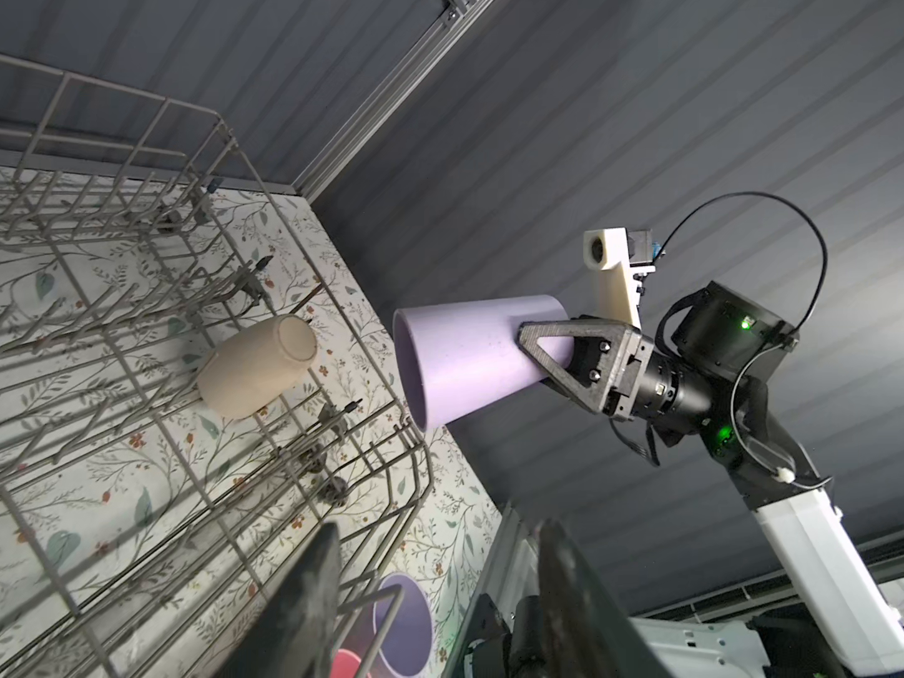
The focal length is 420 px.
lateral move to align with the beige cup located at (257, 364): 17 cm to the left.
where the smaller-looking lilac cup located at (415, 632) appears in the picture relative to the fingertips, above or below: Below.
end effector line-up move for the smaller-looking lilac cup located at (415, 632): 2 cm to the left, then 36 cm down.
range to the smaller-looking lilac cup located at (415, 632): 40 cm.
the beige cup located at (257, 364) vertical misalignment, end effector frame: 14 cm down.
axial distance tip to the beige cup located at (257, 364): 27 cm.
